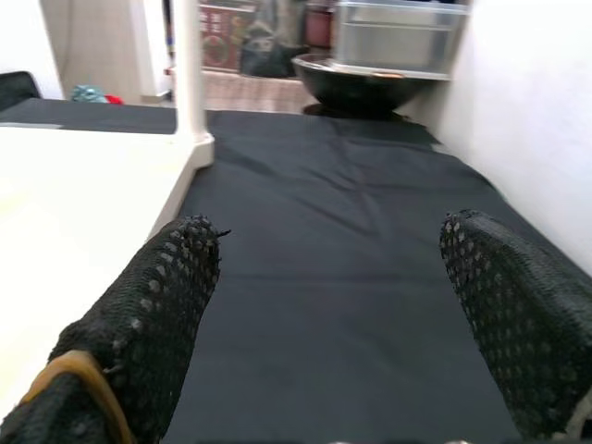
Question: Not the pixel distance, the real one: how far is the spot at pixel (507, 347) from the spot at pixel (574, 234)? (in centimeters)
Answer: 44.6 cm

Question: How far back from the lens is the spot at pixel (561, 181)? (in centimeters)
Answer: 45.7 cm

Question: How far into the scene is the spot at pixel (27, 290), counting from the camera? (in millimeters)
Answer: 281 mm

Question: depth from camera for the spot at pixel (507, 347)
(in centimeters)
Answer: 7.2 cm

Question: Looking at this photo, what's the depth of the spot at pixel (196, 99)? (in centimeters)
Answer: 48.6 cm

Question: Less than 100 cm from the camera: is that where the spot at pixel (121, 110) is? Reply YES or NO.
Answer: YES

